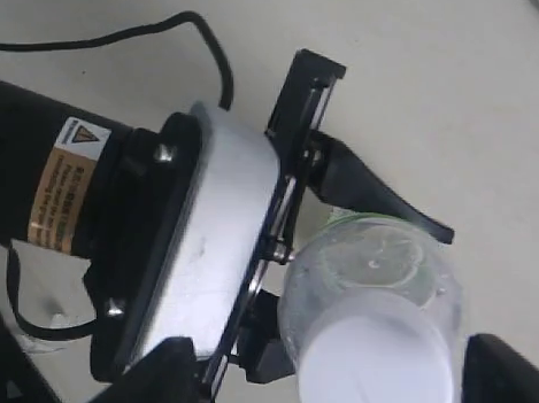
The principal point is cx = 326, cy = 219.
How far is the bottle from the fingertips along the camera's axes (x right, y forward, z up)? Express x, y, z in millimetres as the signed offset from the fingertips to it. (10, 25, 12)
